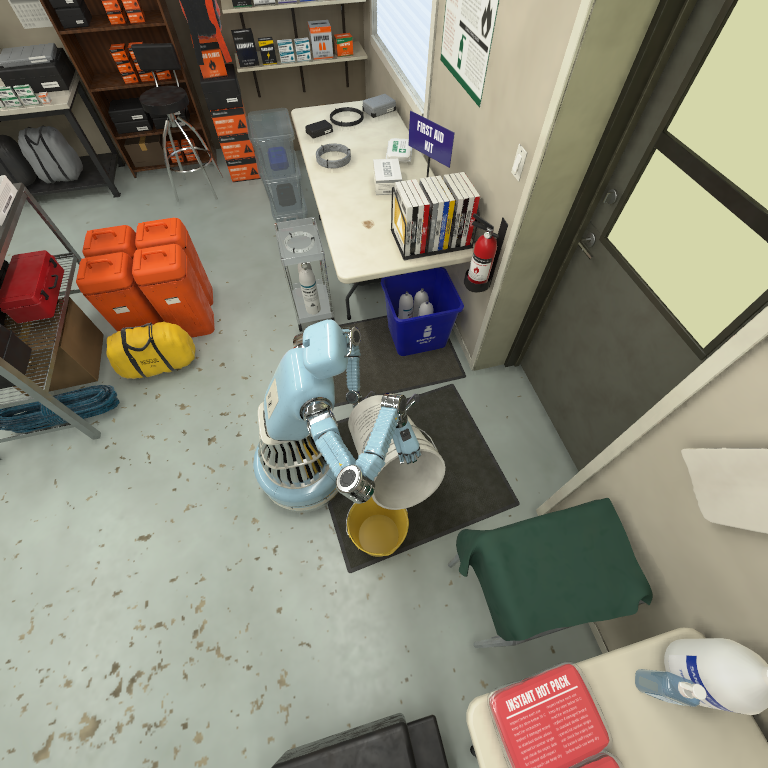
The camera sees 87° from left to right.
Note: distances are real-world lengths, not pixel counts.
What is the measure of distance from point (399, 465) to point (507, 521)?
0.73 m

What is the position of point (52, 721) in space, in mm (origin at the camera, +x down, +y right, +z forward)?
(1392, -1367, 1670)

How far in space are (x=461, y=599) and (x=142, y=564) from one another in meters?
1.56

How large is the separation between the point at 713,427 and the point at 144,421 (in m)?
2.66

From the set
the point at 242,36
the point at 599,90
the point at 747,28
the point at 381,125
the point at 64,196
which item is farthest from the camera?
the point at 64,196

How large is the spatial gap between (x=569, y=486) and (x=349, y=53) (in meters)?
3.63

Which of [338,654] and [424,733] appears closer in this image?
[424,733]

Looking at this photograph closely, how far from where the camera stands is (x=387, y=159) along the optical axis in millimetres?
2412

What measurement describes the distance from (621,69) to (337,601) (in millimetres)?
2325

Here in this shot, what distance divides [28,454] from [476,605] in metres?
2.57

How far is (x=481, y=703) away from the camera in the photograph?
1103 millimetres

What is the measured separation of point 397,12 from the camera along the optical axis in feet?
8.66

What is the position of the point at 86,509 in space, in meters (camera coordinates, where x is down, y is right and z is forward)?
(0.662, -1.570, 2.138)

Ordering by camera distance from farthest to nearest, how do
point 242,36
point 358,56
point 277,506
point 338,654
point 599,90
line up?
point 358,56, point 242,36, point 277,506, point 338,654, point 599,90

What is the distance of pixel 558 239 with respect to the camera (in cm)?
182.3

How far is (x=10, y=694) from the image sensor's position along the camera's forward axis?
171.8 cm

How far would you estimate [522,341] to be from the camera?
2.42 m

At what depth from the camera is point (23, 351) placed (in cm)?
205.4

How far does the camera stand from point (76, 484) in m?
2.21

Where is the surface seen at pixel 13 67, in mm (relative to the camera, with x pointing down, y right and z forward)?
(-2302, -2695, 2946)

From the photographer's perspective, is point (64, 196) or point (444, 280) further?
point (64, 196)

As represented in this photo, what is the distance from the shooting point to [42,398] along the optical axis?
6.465 ft

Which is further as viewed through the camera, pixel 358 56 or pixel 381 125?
pixel 358 56
